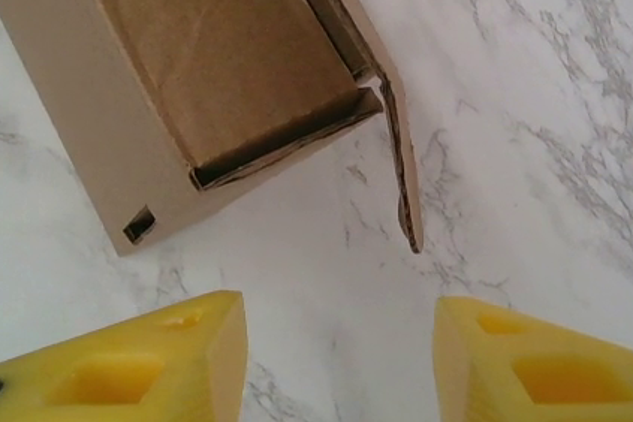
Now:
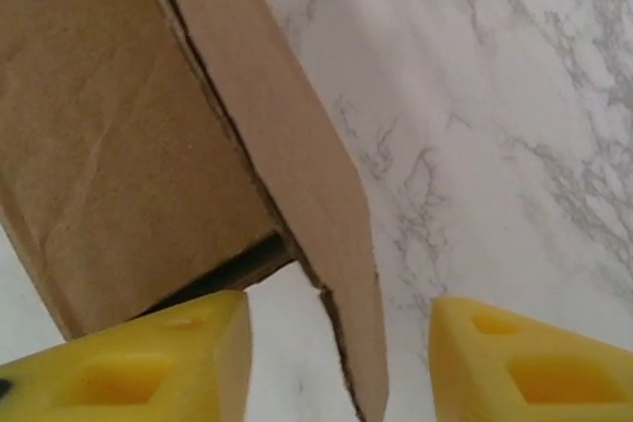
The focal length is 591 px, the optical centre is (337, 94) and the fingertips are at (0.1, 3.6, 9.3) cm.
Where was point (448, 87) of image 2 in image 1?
[456, 76]
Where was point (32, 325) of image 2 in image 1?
[89, 278]
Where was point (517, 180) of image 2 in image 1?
[523, 160]
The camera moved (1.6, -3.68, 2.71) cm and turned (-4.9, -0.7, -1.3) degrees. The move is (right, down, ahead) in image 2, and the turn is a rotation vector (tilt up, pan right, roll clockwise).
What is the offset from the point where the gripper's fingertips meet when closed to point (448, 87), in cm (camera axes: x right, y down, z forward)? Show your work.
Match in image 1: (456, 76)
Lens distortion: small
Corrected for the turn = (456, 76) rotated by (4.9, 0.7, 1.3) degrees = (465, 28)
Disparity in y = 28 - 87 = -59 px
Pixels from centre = 28 - 94 = -66 px
Depth = (focal length * move down - pixels from centre * move ahead) / disparity = (591 * (-3.68) - (-66) * 2.71) / (-59) = (-2174.88 - (-178.86)) / (-59) = -1996.02 / (-59) = 33.8 cm
Right of the camera = (x - centre x) * depth / focal length = (448 - 337) * 33.8 / 591 = 6.3 cm
Down from the camera = (y - centre y) * depth / focal length = (87 - 94) * 33.8 / 591 = -0.4 cm
From the fingertips = (right, down, depth) - fingertips = (6.3, -0.4, 33.8) - (0.1, 3.6, 9.3) = (6.2, -4.0, 24.5) cm
Would closing now pinch that exact spot? no
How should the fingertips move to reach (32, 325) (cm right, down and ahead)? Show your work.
Match in image 1: (89, 278)
Lens distortion: small
Corrected for the turn = (89, 278) rotated by (4.9, 0.7, 1.3) degrees = (99, 218)
Disparity in y = 218 - 325 = -107 px
Pixels from centre = 218 - 94 = 124 px
Depth = (focal length * move down - pixels from centre * move ahead) / disparity = (591 * (-3.68) - 124 * 2.71) / (-107) = (-2174.88 - 336.04) / (-107) = -2510.92 / (-107) = 23.5 cm
Right of the camera ~ -12.3 cm
Down from the camera ~ 9.3 cm
From the fingertips = (right, down, depth) - fingertips = (-12.3, 9.3, 23.5) - (0.1, 3.6, 9.3) = (-12.4, 5.7, 14.2) cm
Would closing now pinch that exact spot? no
